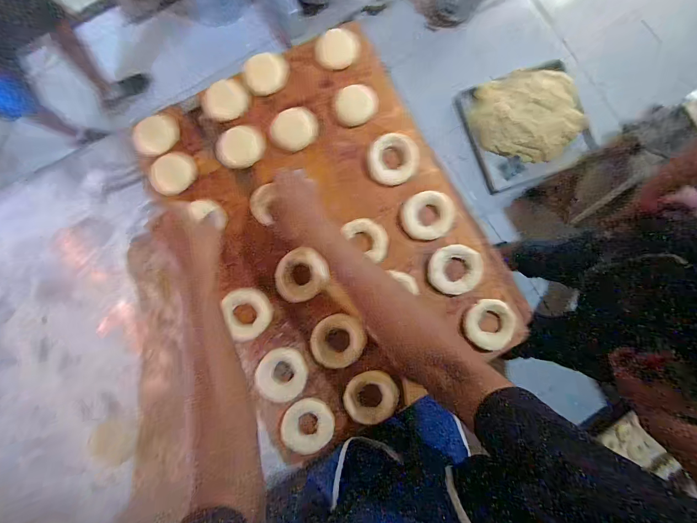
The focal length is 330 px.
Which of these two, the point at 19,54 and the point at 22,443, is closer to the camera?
the point at 22,443

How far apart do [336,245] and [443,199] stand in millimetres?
182

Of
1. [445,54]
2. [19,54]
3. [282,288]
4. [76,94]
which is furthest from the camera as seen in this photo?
[445,54]

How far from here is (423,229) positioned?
523 millimetres

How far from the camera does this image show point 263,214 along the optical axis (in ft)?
1.642

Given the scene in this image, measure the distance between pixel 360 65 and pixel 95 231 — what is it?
517 mm

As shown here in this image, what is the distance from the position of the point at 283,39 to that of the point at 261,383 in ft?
5.391

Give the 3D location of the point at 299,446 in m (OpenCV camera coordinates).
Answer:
(-0.074, 0.276, 0.497)

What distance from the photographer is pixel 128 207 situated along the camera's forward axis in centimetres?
54.3

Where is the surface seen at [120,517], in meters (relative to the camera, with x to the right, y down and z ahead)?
(-0.355, 0.398, 0.517)

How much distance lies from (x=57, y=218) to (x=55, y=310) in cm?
14.9

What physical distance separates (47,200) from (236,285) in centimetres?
33.8

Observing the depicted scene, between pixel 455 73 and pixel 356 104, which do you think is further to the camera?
pixel 455 73

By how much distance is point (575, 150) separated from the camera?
146.7 cm

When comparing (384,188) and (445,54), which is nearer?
(384,188)

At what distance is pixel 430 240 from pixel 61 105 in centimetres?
148.8

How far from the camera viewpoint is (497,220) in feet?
5.149

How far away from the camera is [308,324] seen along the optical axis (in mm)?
515

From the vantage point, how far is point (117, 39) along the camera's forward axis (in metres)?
1.340

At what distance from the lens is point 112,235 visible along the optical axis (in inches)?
21.47

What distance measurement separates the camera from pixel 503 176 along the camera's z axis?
149.1 cm

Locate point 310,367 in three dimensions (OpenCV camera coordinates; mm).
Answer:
(-58, 163, 509)

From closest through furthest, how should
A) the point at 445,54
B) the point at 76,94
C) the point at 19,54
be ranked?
the point at 19,54 < the point at 76,94 < the point at 445,54
